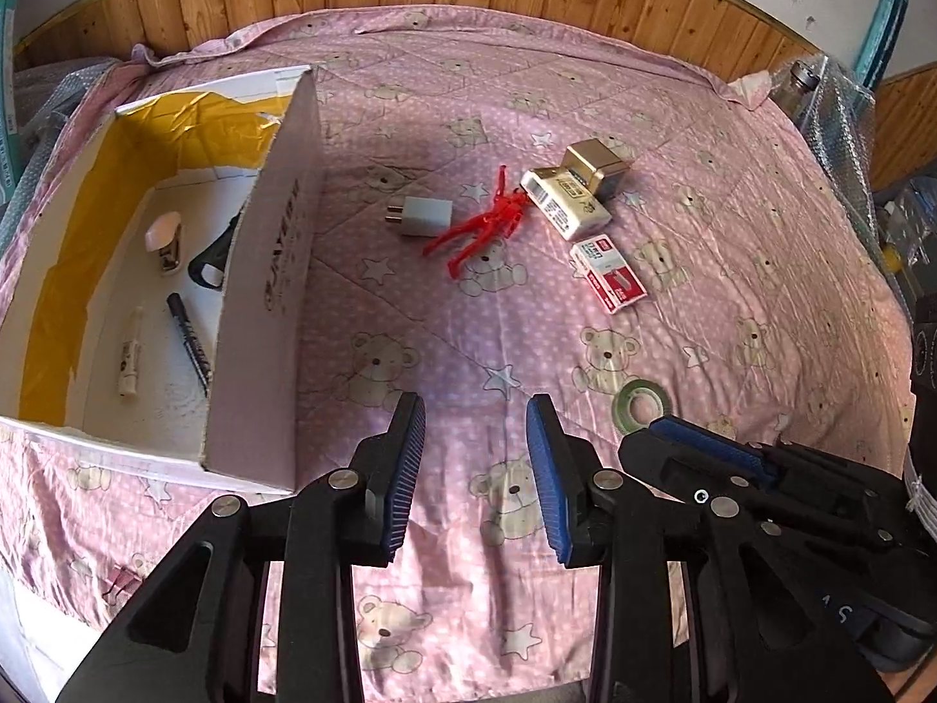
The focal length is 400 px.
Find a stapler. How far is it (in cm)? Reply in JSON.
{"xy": [166, 240], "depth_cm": 26.7}
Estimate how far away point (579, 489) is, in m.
0.077
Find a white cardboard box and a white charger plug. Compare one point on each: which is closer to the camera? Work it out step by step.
White cardboard box: at (262, 304), depth ≈ 19.7 cm
White charger plug: at (418, 217), depth ≈ 32.5 cm
Compare the depths: 19.7 < 32.5
Answer: white cardboard box
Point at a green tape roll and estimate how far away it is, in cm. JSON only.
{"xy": [642, 404], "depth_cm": 28.0}
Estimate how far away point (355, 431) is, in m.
0.248
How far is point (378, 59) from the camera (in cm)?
49.0
